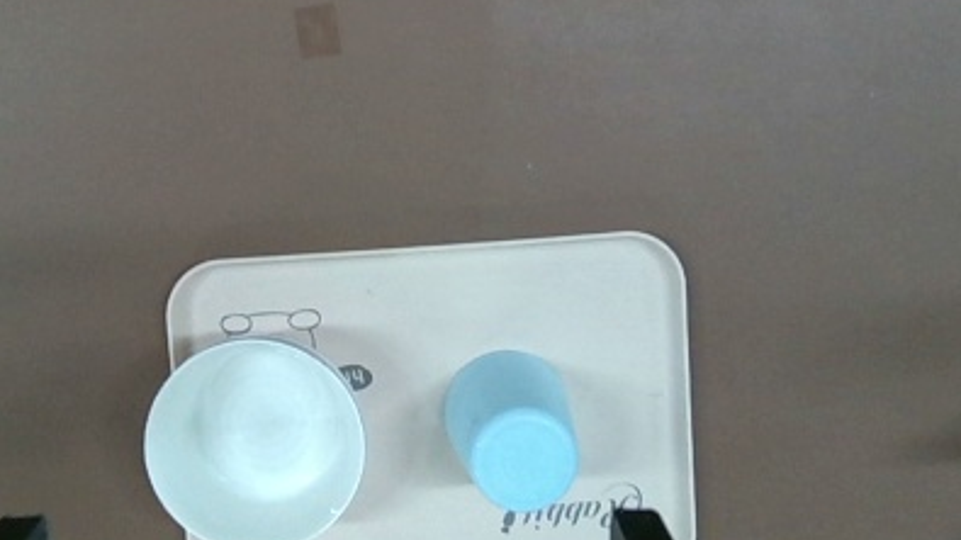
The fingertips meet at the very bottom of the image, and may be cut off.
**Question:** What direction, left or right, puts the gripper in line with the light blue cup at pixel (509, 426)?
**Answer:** Right, that's it.

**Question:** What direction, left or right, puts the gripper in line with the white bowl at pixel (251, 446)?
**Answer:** Left, that's it.

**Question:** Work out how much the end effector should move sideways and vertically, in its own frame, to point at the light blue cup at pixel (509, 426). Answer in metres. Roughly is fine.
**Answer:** The gripper should go 0.07 metres to the right and 0.09 metres down.

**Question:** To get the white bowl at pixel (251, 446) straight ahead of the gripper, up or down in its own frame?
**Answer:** To aim directly at the white bowl at pixel (251, 446), the end effector must shift, in its own frame, down.

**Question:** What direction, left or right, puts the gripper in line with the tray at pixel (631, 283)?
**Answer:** Right, that's it.

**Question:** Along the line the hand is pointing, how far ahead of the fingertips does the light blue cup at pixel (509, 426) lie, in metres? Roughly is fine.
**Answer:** Roughly 0.31 metres ahead of the tips.

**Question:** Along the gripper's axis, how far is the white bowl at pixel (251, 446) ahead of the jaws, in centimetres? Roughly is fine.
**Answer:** Something like 38 centimetres.

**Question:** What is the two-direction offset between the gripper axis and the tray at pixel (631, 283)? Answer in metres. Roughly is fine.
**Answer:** The alignment correction needed for the tray at pixel (631, 283) in the gripper frame is 0.15 metres to the right and 0.04 metres down.

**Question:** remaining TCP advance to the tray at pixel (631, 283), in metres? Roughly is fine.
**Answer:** Around 0.40 metres to go.

